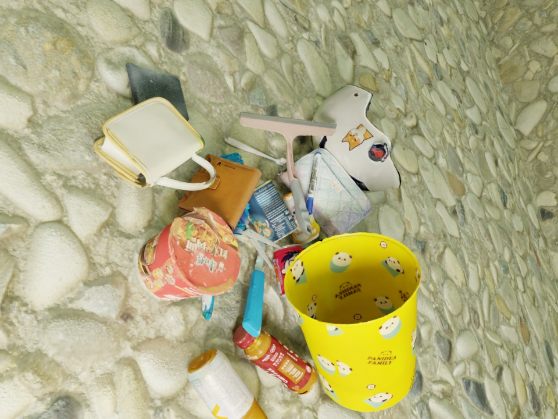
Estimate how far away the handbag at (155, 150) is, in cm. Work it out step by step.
Edges: (94, 143), (203, 143)
Real size across the view: about 18.0 cm
Apparent size = 203 - 94 = 109 px
Focal length: about 530 px
Distance = focal length * real size / apparent size = 530 * 18.0 / 109 = 87.5 cm
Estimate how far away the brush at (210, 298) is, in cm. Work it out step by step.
Edges: (230, 153), (209, 319)
Real size across the view: about 30.1 cm
Apparent size = sqrt((230 - 209)^2 + (319 - 153)^2) = 167 px
Distance = focal length * real size / apparent size = 530 * 30.1 / 167 = 95.5 cm
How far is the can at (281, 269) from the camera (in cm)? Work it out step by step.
Edges: (300, 245), (279, 294)
Real size across the view: about 10.4 cm
Apparent size = sqrt((300 - 279)^2 + (294 - 245)^2) = 53 px
Distance = focal length * real size / apparent size = 530 * 10.4 / 53 = 104.0 cm
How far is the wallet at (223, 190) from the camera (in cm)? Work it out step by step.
Edges: (215, 155), (186, 211)
Real size across the view: about 10.9 cm
Apparent size = sqrt((215 - 186)^2 + (211 - 155)^2) = 63 px
Distance = focal length * real size / apparent size = 530 * 10.9 / 63 = 91.7 cm
